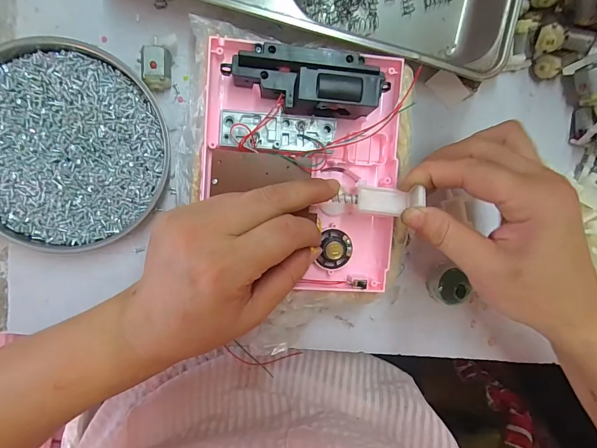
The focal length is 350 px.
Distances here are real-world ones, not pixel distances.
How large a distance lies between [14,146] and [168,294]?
6.05 inches

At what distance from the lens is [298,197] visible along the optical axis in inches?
7.95

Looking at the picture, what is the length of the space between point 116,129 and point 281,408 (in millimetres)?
253

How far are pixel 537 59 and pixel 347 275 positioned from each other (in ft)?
0.771

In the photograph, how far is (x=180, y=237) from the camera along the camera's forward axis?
186 mm

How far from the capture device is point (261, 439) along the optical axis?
223mm

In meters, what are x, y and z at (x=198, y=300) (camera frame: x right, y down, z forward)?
(-0.051, 0.039, 0.181)

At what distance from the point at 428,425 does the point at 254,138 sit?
27.9 cm

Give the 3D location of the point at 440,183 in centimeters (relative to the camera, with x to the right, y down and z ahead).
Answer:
(8.3, -2.4, 20.6)

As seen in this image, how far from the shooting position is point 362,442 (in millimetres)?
237

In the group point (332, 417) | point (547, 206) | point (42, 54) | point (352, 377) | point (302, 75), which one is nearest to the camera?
point (547, 206)

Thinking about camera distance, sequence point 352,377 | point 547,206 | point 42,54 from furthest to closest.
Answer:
point 352,377 → point 42,54 → point 547,206

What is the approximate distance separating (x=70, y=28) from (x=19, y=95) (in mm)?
59

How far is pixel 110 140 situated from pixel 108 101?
26 millimetres

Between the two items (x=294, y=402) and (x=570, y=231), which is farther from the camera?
(x=294, y=402)

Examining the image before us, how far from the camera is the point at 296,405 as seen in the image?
11.59 inches

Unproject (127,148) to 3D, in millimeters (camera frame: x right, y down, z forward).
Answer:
(-121, -53, 250)

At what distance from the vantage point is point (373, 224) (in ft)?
0.853

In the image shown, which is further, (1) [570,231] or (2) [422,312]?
(2) [422,312]

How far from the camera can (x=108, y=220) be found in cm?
25.1

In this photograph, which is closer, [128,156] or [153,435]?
[128,156]

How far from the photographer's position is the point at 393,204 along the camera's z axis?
0.752 feet

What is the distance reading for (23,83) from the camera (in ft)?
0.763
